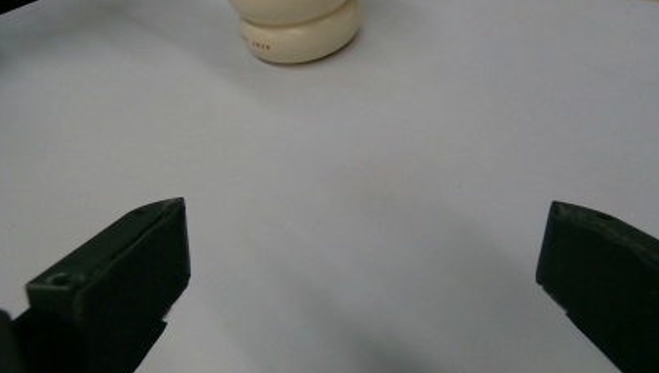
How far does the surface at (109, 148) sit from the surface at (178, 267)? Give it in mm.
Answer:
216
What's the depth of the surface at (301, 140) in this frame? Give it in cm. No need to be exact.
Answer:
23
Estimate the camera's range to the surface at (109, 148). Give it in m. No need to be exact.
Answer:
0.25
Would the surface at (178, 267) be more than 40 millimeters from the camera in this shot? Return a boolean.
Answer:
true
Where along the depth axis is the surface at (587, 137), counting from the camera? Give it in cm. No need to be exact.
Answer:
20
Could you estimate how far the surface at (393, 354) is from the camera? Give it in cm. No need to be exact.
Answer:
14
